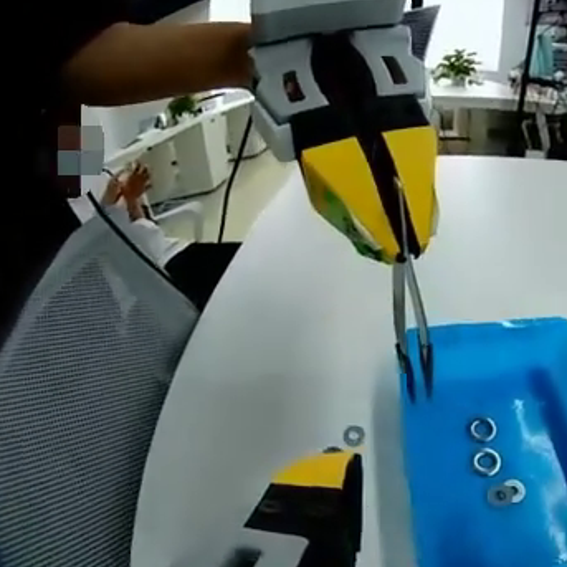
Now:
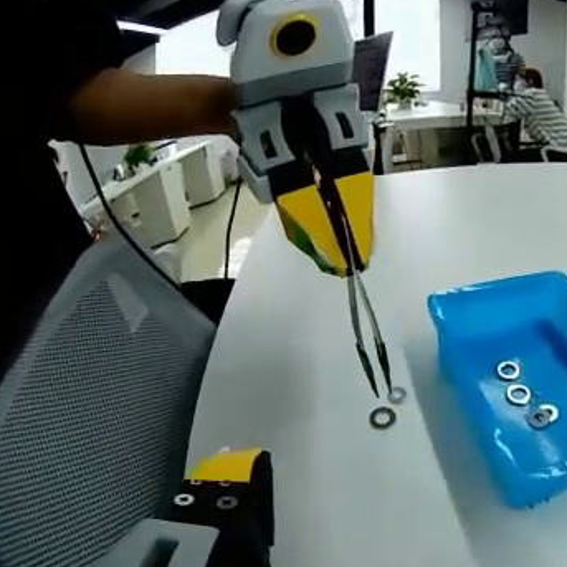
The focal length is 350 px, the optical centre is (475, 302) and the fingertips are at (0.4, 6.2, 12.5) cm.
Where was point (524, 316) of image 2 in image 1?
[520, 362]
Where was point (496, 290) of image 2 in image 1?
[492, 331]
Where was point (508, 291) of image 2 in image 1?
[505, 335]
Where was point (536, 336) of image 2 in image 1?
[527, 389]
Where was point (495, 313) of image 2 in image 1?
[486, 356]
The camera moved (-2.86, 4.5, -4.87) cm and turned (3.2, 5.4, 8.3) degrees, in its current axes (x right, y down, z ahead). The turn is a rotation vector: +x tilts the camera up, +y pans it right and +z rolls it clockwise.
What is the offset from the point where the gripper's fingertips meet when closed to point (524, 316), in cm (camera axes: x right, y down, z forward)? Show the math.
Match in image 1: (520, 362)
Lens distortion: small
Without the rotation = (520, 362) rotated by (-3.2, -5.4, -8.3) degrees = (497, 377)
Parallax in y = 377 − 316 = 61 px
Pixels from centre = 377 − 302 = 75 px
Depth = (focal length × move down − pixels from centre × move ahead) / parallax = (350 × 4.5 − 75 × (-4.87)) / 61 = (1575 − (-365.25)) / 61 = 1940.25 / 61 = 31.8 cm
Right of the camera = (x − centre x) × depth / focal length = (524 − 475) × 31.8 / 350 = 4.5 cm
Down from the camera = (y − centre y) × depth / focal length = (316 − 302) × 31.8 / 350 = 1.3 cm
From the fingertips = (right, down, depth) − fingertips = (4.5, 1.3, 31.8) − (0.4, 6.2, 12.5) = (4.1, -4.9, 19.3) cm
If I closed now, would that point be between the fingertips? no
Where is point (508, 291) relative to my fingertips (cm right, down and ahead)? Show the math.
Match in image 1: (505, 335)
Lens distortion: small
Without the rotation = (505, 335) rotated by (-3.2, -5.4, -8.3) degrees = (478, 352)
Parallax in y = 352 − 291 = 61 px
Pixels from centre = 352 − 302 = 50 px
Depth = (focal length × move down − pixels from centre × move ahead) / parallax = (350 × 4.5 − 50 × (-4.87)) / 61 = (1575 − (-243.5)) / 61 = 1818.5 / 61 = 29.8 cm
Right of the camera = (x − centre x) × depth / focal length = (508 − 475) × 29.8 / 350 = 2.8 cm
Down from the camera = (y − centre y) × depth / focal length = (291 − 302) × 29.8 / 350 = -0.9 cm
From the fingertips = (right, down, depth) − fingertips = (2.8, -0.9, 29.8) − (0.4, 6.2, 12.5) = (2.4, -7.1, 17.3) cm
If I closed now, would that point be between the fingertips? no
